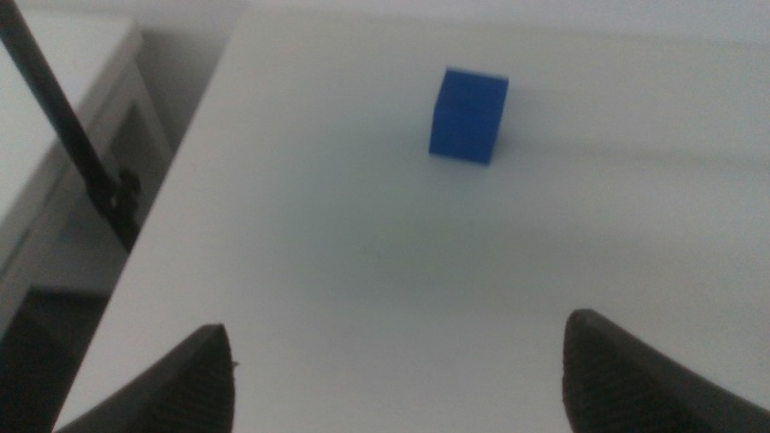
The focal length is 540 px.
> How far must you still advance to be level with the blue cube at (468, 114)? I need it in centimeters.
27.4 cm
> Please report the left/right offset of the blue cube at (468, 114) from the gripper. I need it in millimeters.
right by 54 mm
